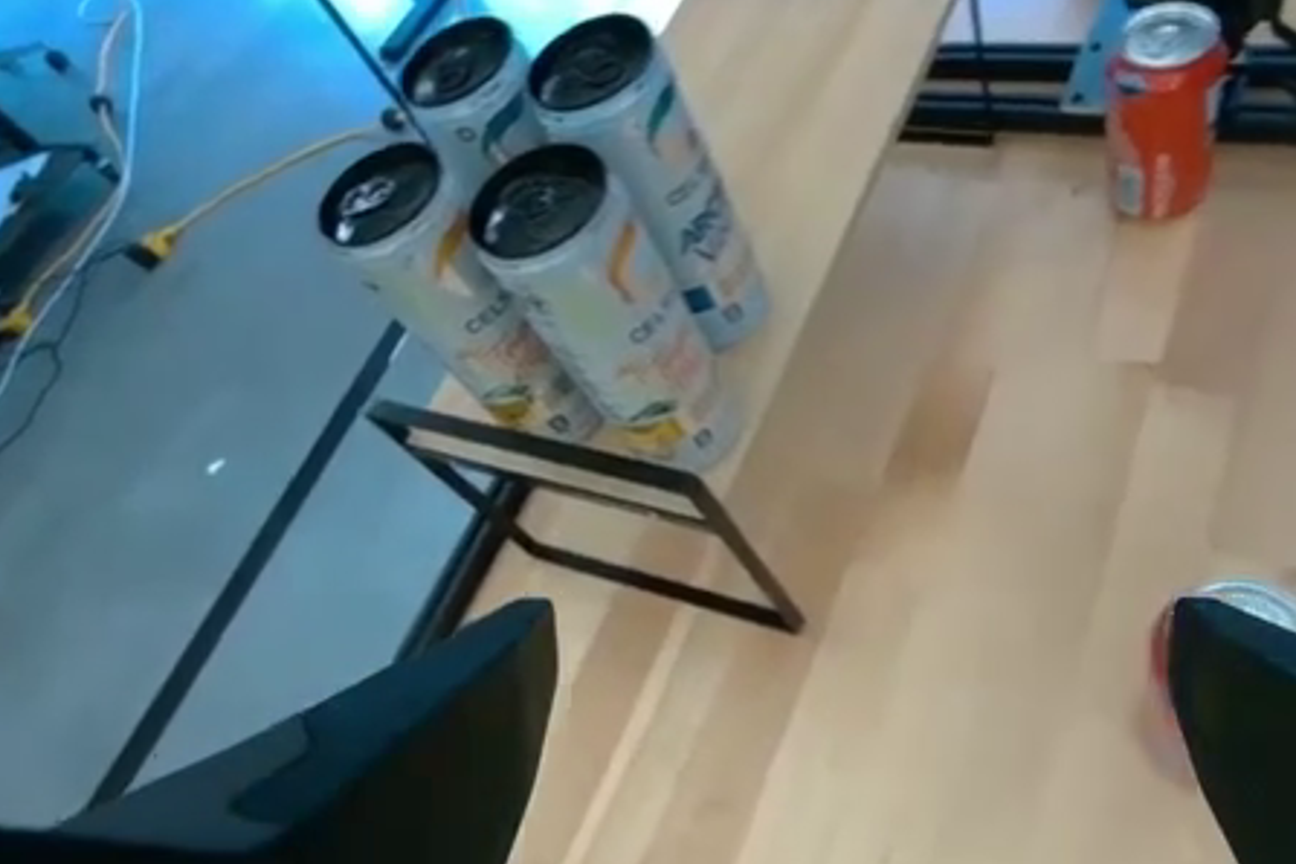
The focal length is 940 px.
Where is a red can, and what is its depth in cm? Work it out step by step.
Location: (1166, 71)
Edge pixels: (1168, 4), (1168, 216)
Size in the image = 216 - 4 = 212 px
True size ≈ 12.5 cm
Depth = focal length × true size / size in the image = 940 × 12.5 / 212 = 55.4 cm
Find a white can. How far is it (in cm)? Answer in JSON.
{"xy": [604, 88], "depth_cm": 35.6}
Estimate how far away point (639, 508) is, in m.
0.45
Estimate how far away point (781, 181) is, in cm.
52.6
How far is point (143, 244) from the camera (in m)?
2.61
